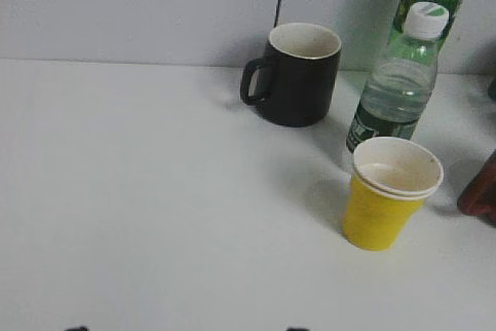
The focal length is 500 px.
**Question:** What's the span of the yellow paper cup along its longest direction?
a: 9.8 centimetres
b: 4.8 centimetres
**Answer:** a

